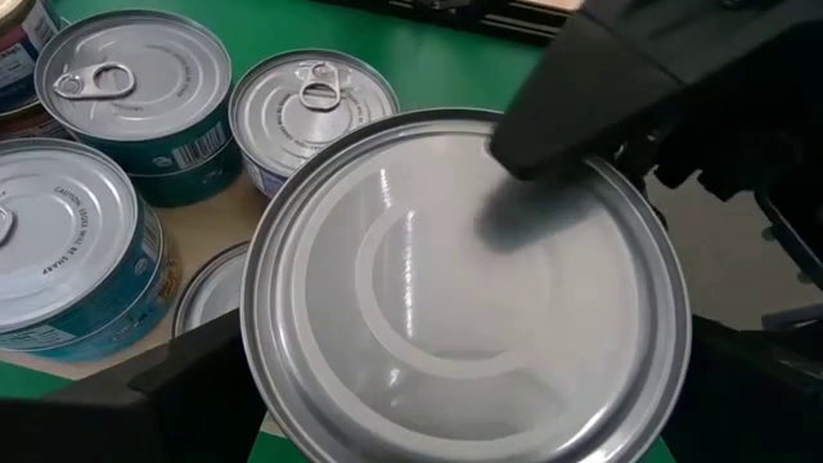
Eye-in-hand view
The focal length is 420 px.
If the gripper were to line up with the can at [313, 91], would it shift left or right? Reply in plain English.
For the can at [313, 91], it's left.
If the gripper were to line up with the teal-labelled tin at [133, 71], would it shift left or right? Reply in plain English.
For the teal-labelled tin at [133, 71], it's left.
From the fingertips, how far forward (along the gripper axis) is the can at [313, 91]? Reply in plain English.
I'd say 136 mm.
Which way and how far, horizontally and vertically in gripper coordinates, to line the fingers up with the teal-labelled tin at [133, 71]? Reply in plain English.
Move the gripper 150 mm left and 62 mm up.
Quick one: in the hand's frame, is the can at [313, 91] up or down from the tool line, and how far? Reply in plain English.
Offset is 52 mm up.
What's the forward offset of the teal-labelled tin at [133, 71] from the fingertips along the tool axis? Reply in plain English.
122 mm or so.
